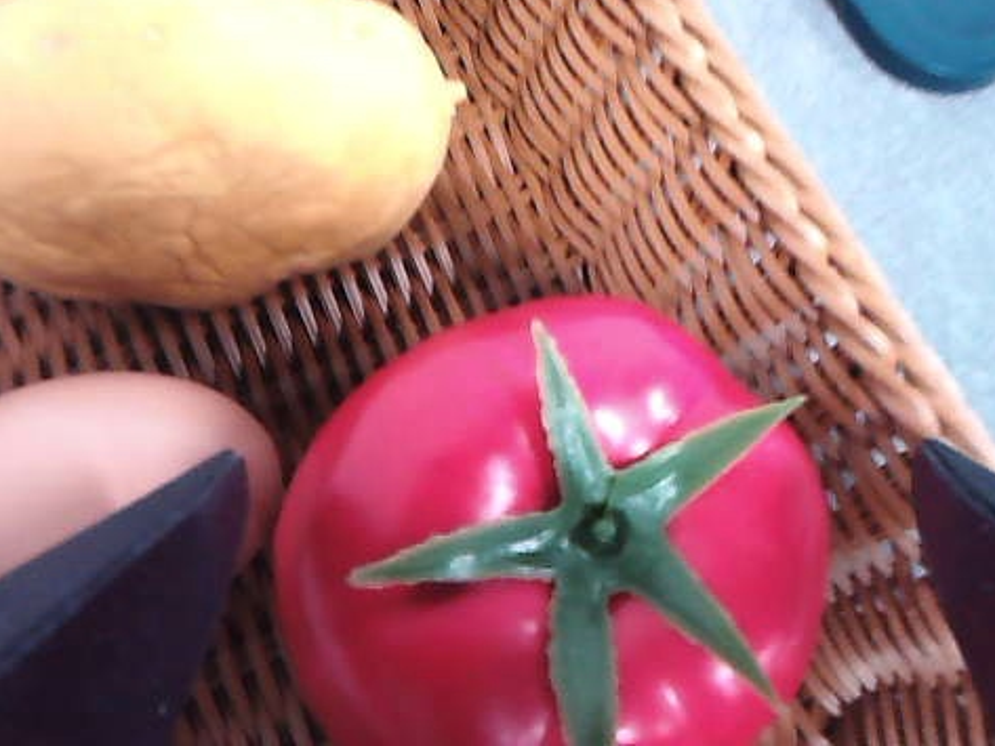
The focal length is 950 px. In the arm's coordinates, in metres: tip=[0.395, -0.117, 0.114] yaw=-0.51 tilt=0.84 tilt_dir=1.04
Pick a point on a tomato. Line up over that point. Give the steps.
Tomato: pixel (558, 526)
Going straight down, the gripper lands at: (590, 484)
Offset right in the image ≈ -0.004 m
Offset up in the image ≈ -0.006 m
Image right, in the arm's axes = (cos(yaw), sin(yaw)) = (cos(-0.51), sin(-0.51)) = (0.873, -0.488)
Image up, in the arm's axes = (-sin(yaw), cos(yaw)) = (0.488, 0.873)
Move = offset right × image right + offset up × image up = -0.004 × (0.873, -0.488) + (-0.006) × (0.488, 0.873) = (-0.006, -0.003) m
Target = tip + move = (0.395, -0.117) + (-0.006, -0.003) = (0.389, -0.120) m
Distance to move = √((-0.006)² + (-0.003)²) = 0.007 m
Already lined up (within 0.02 m)? 0.007 < 0.02, so yes
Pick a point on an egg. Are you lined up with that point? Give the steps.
Egg: pixel (53, 463)
Going straight down, the gripper lands at: (590, 484)
Offset right in the image ≈ -0.086 m
Offset up in the image ≈ 0.009 m
Image right, in the arm's axes = (cos(yaw), sin(yaw)) = (cos(-0.51), sin(-0.51)) = (0.873, -0.488)
Image up, in the arm's axes = (-sin(yaw), cos(yaw)) = (0.488, 0.873)
Move = offset right × image right + offset up × image up = -0.086 × (0.873, -0.488) + 0.009 × (0.488, 0.873) = (-0.071, 0.050) m
Target = tip + move = (0.395, -0.117) + (-0.071, 0.050) = (0.324, -0.067) m
Distance to move = √((-0.071)² + 0.050²) = 0.087 m
Lined up (within 0.02 m)? 0.087 ≥ 0.02, so no
